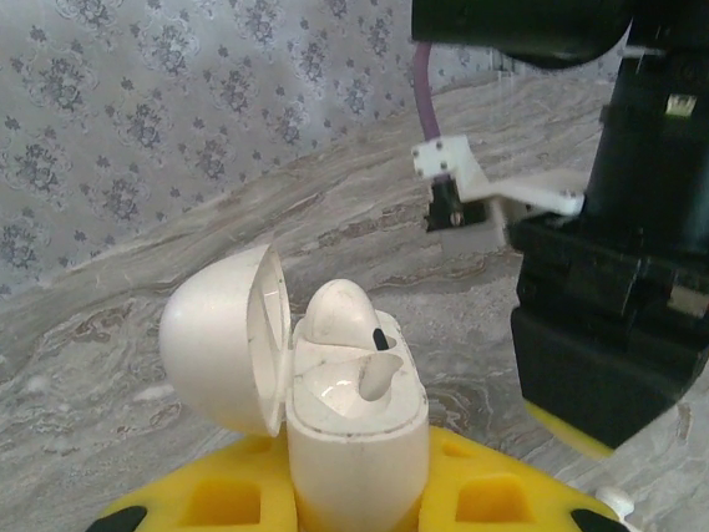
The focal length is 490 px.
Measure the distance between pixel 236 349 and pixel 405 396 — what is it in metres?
0.02

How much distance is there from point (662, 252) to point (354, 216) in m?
0.36

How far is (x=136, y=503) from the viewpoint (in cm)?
6.2

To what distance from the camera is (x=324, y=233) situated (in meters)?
0.47

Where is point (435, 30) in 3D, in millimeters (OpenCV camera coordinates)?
(24, -71, 148)

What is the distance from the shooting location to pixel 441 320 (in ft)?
1.14

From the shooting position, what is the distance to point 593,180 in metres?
0.17

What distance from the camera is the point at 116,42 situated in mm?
497

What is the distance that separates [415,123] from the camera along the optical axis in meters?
0.67

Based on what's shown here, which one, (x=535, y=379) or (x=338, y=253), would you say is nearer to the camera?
(x=535, y=379)

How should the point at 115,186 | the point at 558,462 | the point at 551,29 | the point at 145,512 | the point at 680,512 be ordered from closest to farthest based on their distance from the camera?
the point at 145,512 → the point at 551,29 → the point at 680,512 → the point at 558,462 → the point at 115,186

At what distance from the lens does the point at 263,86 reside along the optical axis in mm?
610

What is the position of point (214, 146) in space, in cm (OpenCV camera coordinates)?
(-17.1, -14.6, 59.8)

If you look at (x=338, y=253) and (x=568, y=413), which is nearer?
(x=568, y=413)

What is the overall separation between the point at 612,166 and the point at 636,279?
0.132ft

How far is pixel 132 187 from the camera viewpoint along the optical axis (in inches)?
21.82

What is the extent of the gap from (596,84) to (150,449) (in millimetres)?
681

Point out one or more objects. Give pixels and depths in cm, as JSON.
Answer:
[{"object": "white charging case", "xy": [356, 436], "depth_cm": 6.0}]
